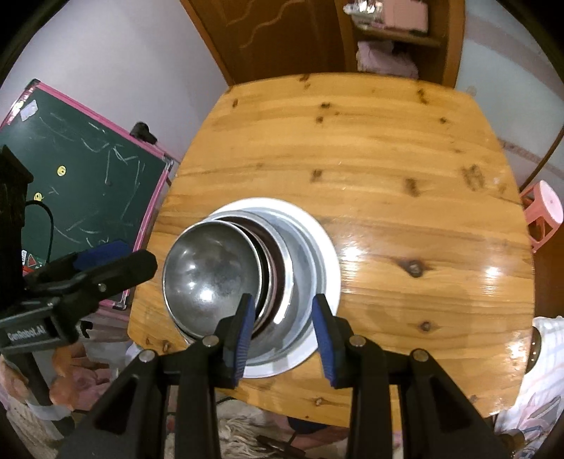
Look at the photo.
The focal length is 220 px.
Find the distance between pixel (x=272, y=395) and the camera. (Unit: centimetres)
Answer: 20.0 centimetres
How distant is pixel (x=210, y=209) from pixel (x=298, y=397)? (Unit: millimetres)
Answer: 298 millimetres
